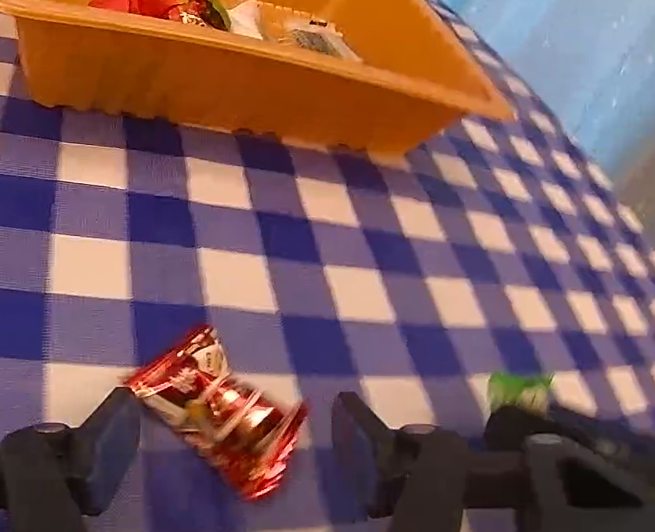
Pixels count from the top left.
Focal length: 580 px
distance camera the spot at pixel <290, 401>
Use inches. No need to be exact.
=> 8 in.
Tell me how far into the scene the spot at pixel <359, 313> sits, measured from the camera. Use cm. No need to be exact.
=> 24 cm.
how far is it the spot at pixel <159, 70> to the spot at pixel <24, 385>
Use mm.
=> 144 mm.
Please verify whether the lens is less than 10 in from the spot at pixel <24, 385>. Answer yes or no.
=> Yes.
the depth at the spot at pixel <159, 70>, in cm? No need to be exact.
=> 23 cm.
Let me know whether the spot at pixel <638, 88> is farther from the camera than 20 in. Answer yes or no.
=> Yes.
